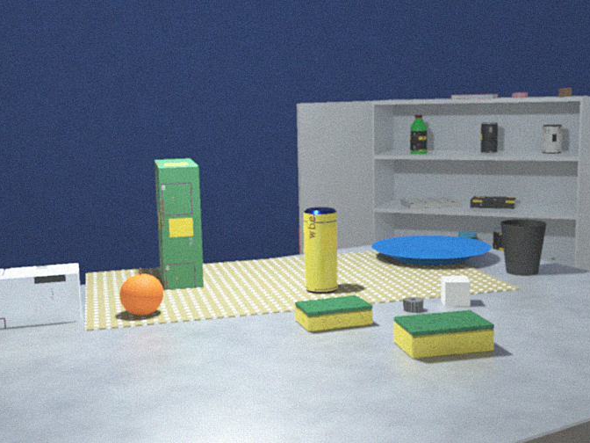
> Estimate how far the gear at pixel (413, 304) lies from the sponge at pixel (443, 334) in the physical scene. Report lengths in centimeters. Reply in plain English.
The estimated distance from the gear at pixel (413, 304) to the sponge at pixel (443, 334) is 19.2 centimetres.
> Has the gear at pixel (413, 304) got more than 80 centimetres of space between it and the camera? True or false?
true
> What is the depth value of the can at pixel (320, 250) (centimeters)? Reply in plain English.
From where the picture was taken, the can at pixel (320, 250) is about 122.0 centimetres away.
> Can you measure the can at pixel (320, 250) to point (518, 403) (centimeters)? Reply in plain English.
The Euclidean distance from the can at pixel (320, 250) to point (518, 403) measures 48.9 centimetres.
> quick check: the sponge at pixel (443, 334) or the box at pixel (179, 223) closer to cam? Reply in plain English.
Of the two, the sponge at pixel (443, 334) and the box at pixel (179, 223), the one nearest the camera is the sponge.
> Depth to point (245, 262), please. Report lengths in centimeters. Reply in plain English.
In camera coordinates, point (245, 262) has a depth of 148.3 centimetres.
